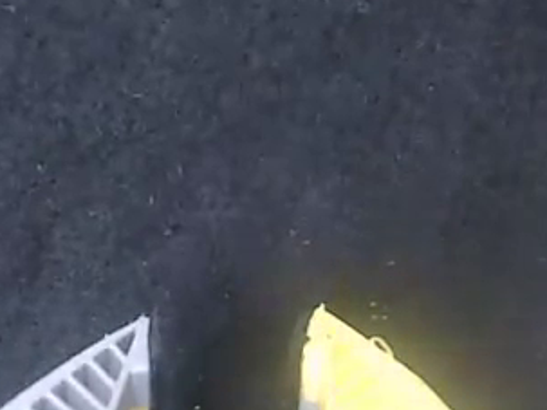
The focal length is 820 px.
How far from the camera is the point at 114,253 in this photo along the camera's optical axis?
0.135 meters

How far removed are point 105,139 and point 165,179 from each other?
1.2 centimetres

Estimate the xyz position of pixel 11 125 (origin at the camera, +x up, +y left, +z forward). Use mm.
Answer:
(13, 43, 134)

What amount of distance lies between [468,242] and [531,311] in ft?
0.052

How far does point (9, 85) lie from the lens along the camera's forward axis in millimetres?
134

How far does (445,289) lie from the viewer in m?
0.140

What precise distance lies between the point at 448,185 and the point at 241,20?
4.5 cm

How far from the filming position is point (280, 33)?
0.456ft

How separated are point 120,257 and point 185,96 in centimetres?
2.9

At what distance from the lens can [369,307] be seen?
0.455 ft

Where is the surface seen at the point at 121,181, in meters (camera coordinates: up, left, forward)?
(0.004, 0.025, 0.136)

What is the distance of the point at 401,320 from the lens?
0.456ft

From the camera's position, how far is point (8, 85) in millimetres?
134

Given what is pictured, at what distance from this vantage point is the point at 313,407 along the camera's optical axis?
117 millimetres

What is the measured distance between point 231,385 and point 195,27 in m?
0.060

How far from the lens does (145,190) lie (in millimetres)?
136

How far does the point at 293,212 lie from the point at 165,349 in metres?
0.031

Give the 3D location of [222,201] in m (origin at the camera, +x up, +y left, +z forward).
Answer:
(0.001, 0.008, 0.137)
